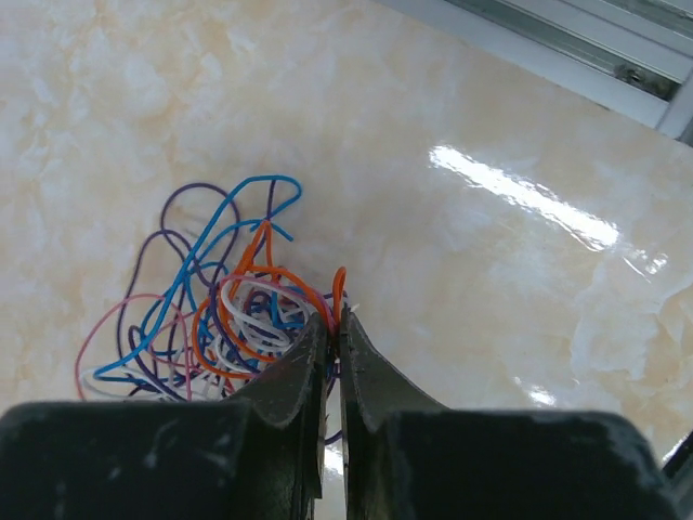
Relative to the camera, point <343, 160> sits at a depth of 0.187 m.
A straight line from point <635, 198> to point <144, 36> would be 0.226 m long.
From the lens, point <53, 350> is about 0.230 m away.
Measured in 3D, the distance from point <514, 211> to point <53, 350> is 0.247 m.
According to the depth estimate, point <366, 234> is 0.189 m from the camera.
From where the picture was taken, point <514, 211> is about 0.176 m away.
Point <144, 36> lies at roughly 0.196 m from the camera.
